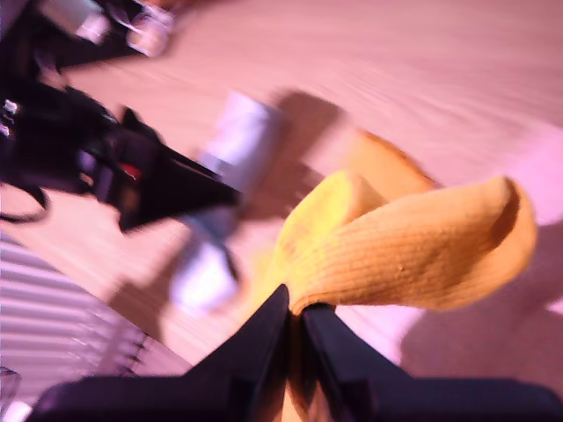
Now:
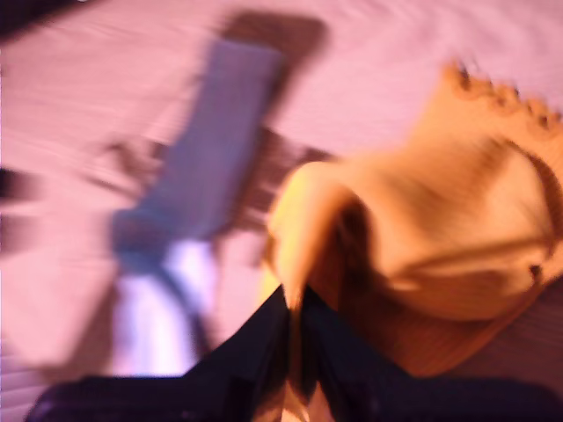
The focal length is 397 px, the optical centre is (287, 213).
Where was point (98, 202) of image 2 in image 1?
hidden
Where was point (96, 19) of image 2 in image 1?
[159, 71]
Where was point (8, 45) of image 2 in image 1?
[76, 72]
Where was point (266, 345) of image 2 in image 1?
on the gripper
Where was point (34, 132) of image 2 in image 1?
hidden
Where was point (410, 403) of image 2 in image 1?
on the gripper
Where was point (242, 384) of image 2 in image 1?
on the gripper
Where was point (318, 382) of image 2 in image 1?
on the gripper
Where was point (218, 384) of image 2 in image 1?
on the gripper
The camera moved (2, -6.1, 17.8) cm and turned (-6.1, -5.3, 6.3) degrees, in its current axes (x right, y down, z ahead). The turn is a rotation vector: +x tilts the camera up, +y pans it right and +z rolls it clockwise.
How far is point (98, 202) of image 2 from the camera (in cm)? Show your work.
In image 1: hidden, so can't triangulate
Depth ≈ 29.0 cm
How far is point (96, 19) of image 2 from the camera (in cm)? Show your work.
In image 1: (159, 71)
Lens distortion: small
Without the rotation = (159, 71) rotated by (6.1, 5.3, -6.3) degrees = (177, 39)
Shift in x = 177 − 96 = 81 px
Pixels from centre = 177 − 287 = -110 px
Depth = (focal length × move right − pixels from centre × move ahead) ÷ shift = (397 × 2 − (-110) × 17.8) ÷ 81 = (794 − (-1958)) ÷ 81 = 2752 ÷ 81 = 34.0 cm
